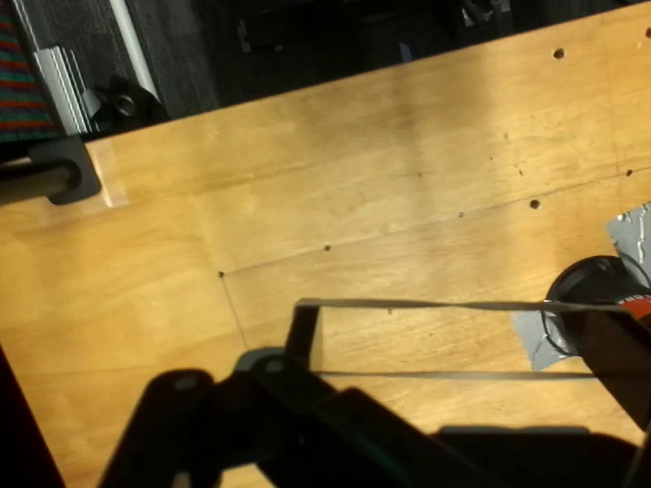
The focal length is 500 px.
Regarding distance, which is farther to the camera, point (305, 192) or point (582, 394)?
point (582, 394)

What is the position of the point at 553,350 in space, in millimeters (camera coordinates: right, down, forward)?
(229, 106, 483)

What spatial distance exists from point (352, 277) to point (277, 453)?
0.357 meters

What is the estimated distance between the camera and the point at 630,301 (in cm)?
39.3

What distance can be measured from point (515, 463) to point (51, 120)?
1.237 m

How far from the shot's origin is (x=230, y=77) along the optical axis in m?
1.198

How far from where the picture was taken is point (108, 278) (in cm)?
48.2

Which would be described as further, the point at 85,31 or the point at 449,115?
the point at 85,31

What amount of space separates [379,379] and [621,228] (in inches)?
10.87

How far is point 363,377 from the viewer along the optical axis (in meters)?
0.496

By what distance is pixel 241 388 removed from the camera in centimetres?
11.5

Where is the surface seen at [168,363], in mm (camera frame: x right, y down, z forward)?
(-153, 118, 500)

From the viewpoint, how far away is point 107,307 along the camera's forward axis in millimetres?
489

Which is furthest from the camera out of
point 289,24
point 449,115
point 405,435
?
point 289,24

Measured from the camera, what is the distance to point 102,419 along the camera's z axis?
20.34 inches

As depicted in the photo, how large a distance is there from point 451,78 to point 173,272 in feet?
1.012

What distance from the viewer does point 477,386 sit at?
19.53 inches
